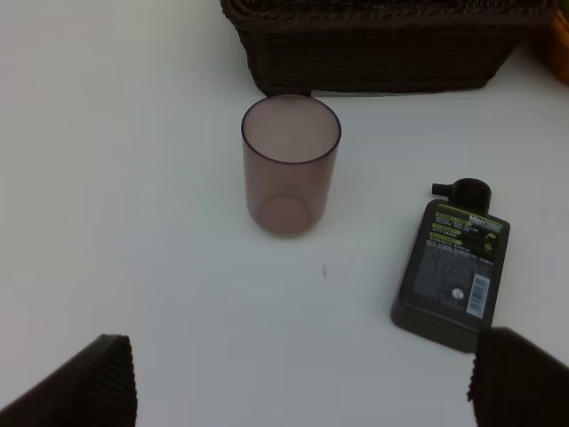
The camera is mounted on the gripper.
Q: How wide does the cup measure in m?
A: Around 0.063 m
Q: Which object, the cup or the dark brown basket, has more distance to the camera?
A: The dark brown basket
Q: How long is it, the cup in m?
A: Around 0.107 m
